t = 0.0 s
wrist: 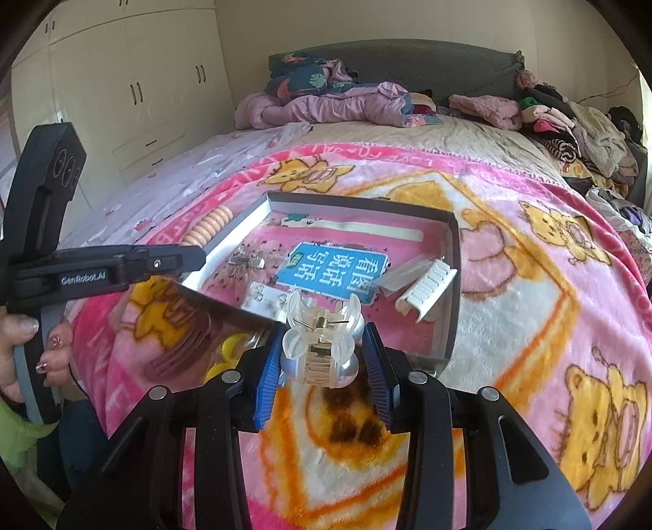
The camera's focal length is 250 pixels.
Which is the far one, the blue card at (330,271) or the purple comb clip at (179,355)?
the blue card

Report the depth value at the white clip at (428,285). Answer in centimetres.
21.5 centimetres

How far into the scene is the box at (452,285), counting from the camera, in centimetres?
22.5 centimetres

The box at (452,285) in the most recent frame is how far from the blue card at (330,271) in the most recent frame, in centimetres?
13.9 centimetres

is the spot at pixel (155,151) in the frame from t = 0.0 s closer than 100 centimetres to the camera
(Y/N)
N

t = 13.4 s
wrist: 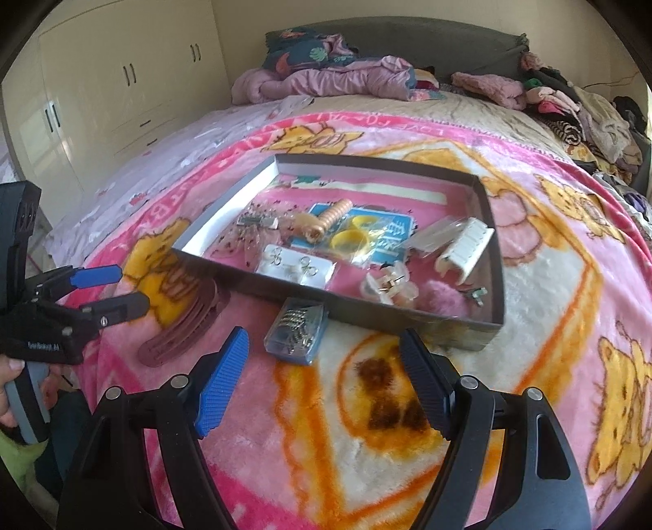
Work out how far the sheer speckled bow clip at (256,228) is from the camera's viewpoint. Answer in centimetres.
24.6 centimetres

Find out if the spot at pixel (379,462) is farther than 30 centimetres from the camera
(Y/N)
N

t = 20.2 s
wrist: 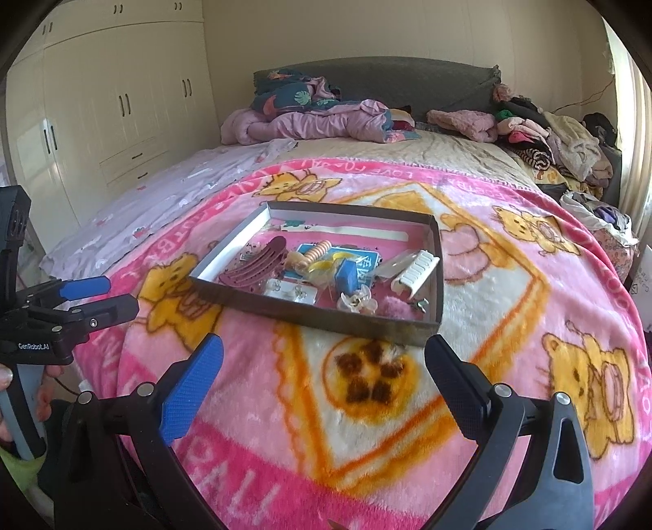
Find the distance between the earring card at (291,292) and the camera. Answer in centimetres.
28.7 centimetres

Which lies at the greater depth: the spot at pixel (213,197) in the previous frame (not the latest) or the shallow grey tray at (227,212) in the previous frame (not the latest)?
the spot at pixel (213,197) in the previous frame (not the latest)

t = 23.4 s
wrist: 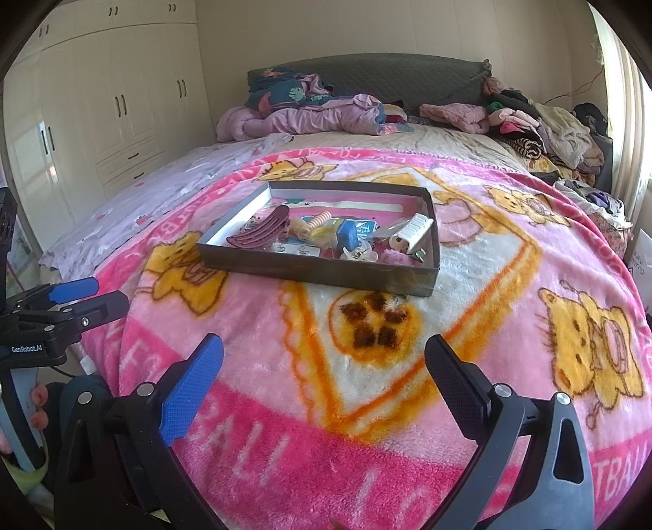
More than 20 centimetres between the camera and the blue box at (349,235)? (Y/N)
Y

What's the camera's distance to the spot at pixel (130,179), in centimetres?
169.5 centimetres

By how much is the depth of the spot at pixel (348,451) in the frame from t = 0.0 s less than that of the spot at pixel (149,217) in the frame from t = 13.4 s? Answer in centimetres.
22.3 centimetres

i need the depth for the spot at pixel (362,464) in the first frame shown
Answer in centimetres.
14.5 centimetres

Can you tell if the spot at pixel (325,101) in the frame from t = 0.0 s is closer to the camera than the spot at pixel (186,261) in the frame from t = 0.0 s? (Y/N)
N

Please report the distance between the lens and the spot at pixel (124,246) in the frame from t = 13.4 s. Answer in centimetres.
32.5 centimetres

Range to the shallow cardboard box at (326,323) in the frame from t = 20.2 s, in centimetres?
25.2 centimetres

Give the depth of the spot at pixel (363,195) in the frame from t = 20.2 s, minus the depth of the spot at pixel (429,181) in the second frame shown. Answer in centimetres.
23.8 centimetres

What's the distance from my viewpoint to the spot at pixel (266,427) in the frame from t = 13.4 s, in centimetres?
14.3 centimetres

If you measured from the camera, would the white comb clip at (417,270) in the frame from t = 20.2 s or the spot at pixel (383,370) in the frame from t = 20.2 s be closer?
the spot at pixel (383,370) in the frame from t = 20.2 s

